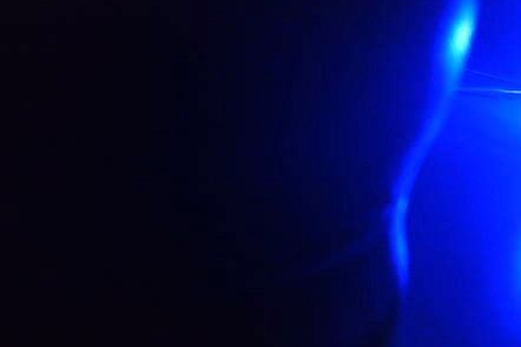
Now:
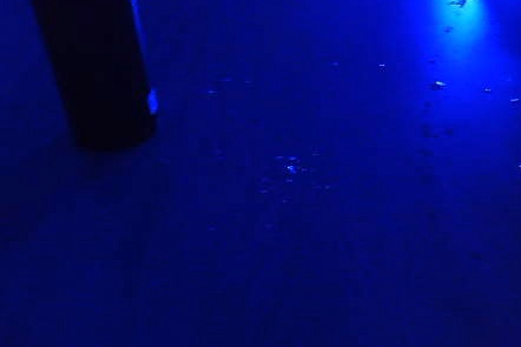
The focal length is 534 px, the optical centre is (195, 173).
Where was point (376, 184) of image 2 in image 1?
out of view
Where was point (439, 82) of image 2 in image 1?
out of view
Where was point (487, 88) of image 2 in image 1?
out of view
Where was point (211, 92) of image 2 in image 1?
out of view
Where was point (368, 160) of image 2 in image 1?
out of view
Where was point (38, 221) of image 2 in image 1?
out of view
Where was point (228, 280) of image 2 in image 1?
out of view
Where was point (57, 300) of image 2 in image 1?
out of view
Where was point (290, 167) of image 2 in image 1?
out of view
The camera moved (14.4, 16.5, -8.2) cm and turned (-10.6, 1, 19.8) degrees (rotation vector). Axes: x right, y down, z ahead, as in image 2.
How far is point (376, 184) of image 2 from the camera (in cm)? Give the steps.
Same point in image 1: out of view, so can't triangulate
Depth by eye ≈ 31.1 cm
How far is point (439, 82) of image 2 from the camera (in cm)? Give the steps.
Same point in image 1: out of view, so can't triangulate
Depth by eye ≈ 39.5 cm
